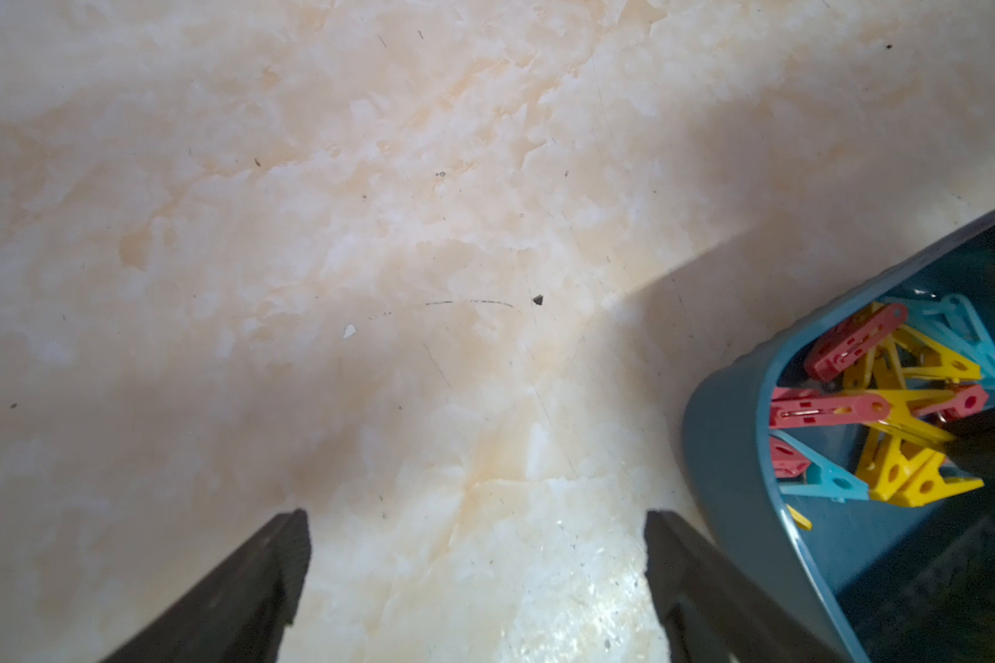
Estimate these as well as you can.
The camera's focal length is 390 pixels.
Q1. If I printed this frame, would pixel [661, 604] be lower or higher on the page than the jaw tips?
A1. Pixel [661, 604] is lower in the frame.

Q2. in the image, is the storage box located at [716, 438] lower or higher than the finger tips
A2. The storage box located at [716, 438] is higher in the image.

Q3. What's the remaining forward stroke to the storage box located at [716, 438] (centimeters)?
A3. 6.4 cm from the fingertips.

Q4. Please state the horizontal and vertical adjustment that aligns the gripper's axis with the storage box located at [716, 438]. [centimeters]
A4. Move 10.8 cm right and 3.3 cm down.

